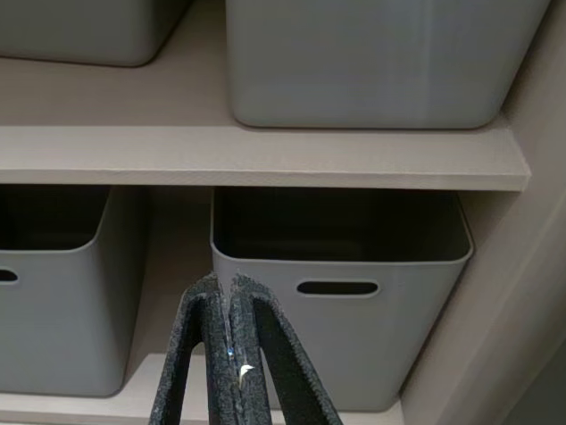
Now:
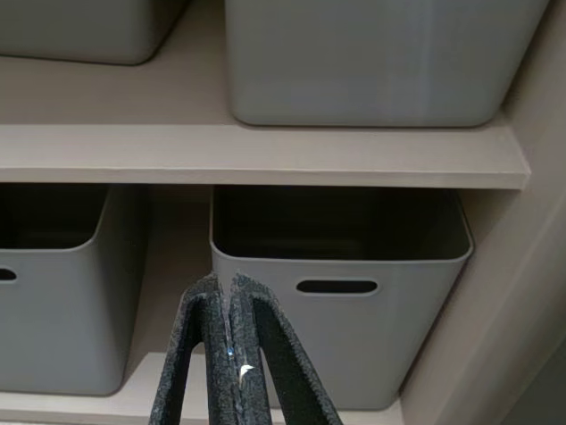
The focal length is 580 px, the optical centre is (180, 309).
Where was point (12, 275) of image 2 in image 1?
[14, 276]
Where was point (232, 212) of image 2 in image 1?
[233, 214]
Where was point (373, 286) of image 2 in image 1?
[373, 287]
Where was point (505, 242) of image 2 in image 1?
[505, 244]
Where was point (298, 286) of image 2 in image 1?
[299, 287]
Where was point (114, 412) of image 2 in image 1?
[115, 413]
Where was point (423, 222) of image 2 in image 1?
[423, 224]
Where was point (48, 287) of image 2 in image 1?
[49, 288]
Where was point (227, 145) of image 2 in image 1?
[227, 146]
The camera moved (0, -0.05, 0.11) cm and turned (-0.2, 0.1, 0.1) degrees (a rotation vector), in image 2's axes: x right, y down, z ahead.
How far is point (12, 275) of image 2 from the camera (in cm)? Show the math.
Same point in image 1: (14, 276)
Lens distortion: small
With the camera's turn undone = (14, 276) rotated by (0.2, -0.1, -0.1) degrees = (13, 274)
Shift in x = 13 - 12 = 1 px, too small to triangulate
Estimated depth ~ 61.5 cm
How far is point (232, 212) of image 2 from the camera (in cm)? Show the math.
Same point in image 1: (233, 214)
Lens distortion: small
With the camera's turn undone = (233, 214) rotated by (0.2, -0.1, -0.1) degrees = (232, 212)
Shift in x = 232 - 232 = 0 px, too small to triangulate
Estimated depth ~ 81.0 cm
